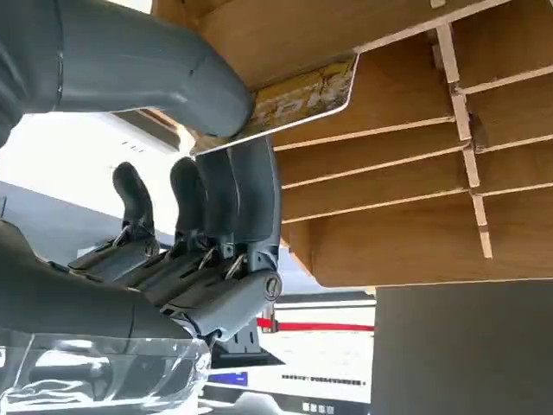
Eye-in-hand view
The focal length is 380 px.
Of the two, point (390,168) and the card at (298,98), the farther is point (390,168).
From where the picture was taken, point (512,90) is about 14.3cm away.
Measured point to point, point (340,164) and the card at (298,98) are 5.3cm apart.
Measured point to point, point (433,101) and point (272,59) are 6.2cm apart.
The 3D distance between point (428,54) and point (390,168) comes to 5.2cm.
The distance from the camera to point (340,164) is 16.9cm.
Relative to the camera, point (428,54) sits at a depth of 15.2cm.
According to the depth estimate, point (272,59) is 14.1cm from the camera.
